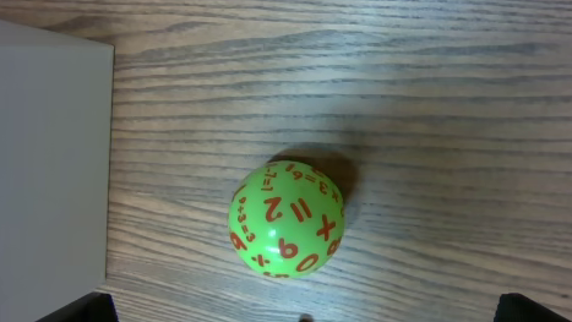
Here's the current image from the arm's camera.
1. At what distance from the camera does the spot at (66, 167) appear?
242 millimetres.
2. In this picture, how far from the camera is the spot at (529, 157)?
215 millimetres.
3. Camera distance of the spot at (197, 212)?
280 millimetres.
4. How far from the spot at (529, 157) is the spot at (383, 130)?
81 millimetres.
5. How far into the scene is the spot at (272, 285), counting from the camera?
281 millimetres.
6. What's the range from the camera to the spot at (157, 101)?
265 millimetres.
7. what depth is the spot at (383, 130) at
232 millimetres.
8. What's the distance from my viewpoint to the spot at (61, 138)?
233 millimetres.
